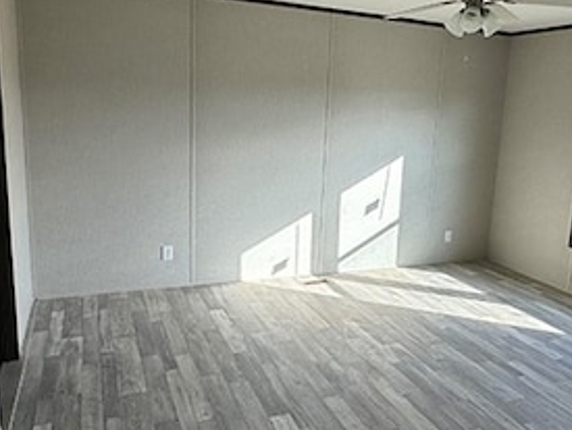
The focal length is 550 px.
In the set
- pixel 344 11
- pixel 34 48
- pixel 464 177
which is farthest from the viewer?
pixel 464 177

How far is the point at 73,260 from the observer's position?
4.45m

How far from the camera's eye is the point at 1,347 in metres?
3.45

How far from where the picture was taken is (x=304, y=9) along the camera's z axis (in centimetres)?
467

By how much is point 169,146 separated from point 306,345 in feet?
6.36

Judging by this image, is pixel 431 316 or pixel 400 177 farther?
pixel 400 177

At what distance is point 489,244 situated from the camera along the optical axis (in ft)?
19.5

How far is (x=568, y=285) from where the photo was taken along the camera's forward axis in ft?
16.1

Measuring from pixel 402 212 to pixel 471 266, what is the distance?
989 millimetres

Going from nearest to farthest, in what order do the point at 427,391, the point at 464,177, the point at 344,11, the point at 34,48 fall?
1. the point at 427,391
2. the point at 34,48
3. the point at 344,11
4. the point at 464,177

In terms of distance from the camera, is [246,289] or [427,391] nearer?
[427,391]

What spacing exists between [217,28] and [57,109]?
136 centimetres

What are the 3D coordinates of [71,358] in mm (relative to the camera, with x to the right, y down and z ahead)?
(-1304, 883, 3538)

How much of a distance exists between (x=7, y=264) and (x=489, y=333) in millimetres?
3271

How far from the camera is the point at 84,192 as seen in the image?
4337mm

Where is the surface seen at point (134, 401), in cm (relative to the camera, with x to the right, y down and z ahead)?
(-80, 101, 306)

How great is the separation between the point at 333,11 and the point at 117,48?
1842 millimetres

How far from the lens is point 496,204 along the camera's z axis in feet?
19.1

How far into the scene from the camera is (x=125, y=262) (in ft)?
15.0

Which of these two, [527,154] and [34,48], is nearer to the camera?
[34,48]

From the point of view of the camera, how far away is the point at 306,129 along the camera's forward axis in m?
4.90

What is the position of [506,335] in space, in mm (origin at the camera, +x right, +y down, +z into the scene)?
(1652, 891, 3986)

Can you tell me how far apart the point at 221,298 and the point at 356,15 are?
8.98ft
